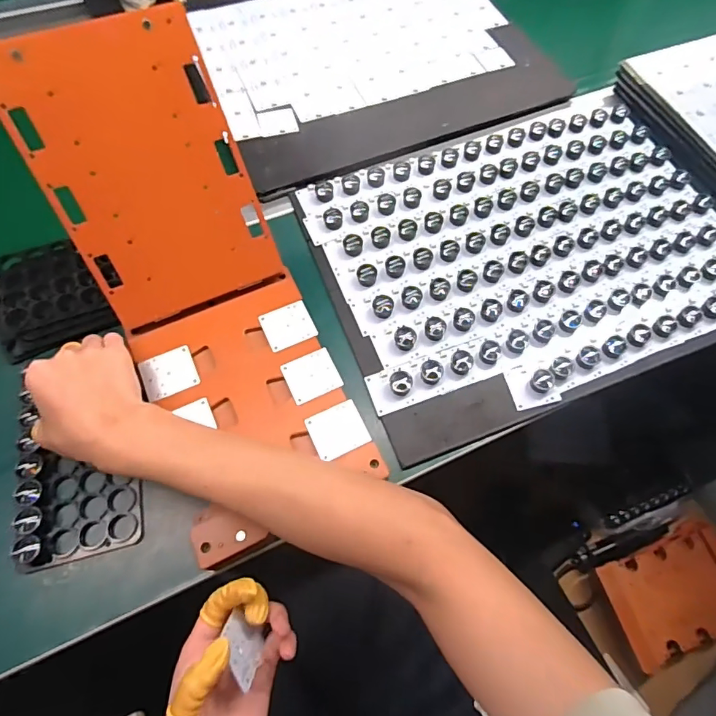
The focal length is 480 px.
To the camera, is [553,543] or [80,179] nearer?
[80,179]

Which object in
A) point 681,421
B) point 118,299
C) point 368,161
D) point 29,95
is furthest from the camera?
point 681,421

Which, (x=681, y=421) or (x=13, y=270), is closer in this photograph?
(x=13, y=270)

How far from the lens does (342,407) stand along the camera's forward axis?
44.9cm

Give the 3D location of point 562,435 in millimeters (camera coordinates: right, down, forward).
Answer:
(423, 160, 960)

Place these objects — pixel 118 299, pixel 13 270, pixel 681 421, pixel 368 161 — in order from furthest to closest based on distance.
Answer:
pixel 681 421 > pixel 368 161 > pixel 13 270 > pixel 118 299

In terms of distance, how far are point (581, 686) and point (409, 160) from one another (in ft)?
1.84

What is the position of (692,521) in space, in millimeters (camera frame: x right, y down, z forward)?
(659, 320, 900)

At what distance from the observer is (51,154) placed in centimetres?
40.5

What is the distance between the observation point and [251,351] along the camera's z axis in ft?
1.57

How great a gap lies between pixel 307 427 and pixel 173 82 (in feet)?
1.04

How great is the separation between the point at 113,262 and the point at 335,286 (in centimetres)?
21.5

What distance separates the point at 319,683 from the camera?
498 mm

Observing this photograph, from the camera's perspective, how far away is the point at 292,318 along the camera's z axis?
49.1cm

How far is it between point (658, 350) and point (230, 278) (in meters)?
0.46

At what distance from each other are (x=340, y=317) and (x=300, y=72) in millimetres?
400

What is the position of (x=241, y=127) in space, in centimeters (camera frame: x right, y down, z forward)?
(-14.9, -30.0, 63.3)

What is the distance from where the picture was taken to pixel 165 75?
1.342ft

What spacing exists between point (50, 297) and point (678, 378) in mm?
1011

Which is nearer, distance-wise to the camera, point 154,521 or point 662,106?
point 154,521

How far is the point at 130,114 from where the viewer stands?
41.2 centimetres

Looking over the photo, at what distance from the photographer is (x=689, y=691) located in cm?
85.4

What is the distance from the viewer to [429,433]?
0.47 m
